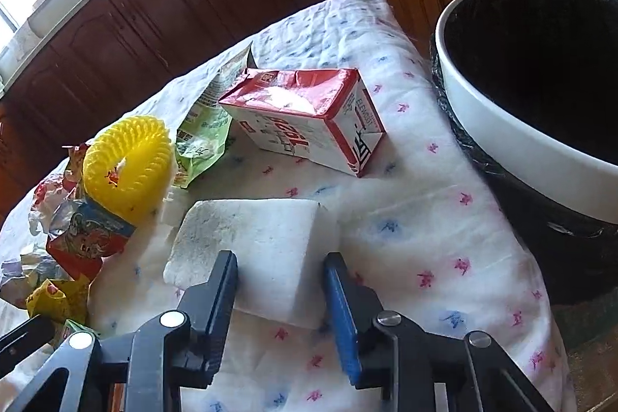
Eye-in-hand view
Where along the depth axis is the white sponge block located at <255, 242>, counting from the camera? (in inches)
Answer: The depth is 4.9 in.
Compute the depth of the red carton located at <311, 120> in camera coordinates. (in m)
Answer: The camera is 0.138 m from the red carton located at <311, 120>.
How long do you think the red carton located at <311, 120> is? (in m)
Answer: I'd put the red carton located at <311, 120> at 0.091 m.
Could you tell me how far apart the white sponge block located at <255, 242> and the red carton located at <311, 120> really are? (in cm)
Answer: My estimate is 5.9 cm.
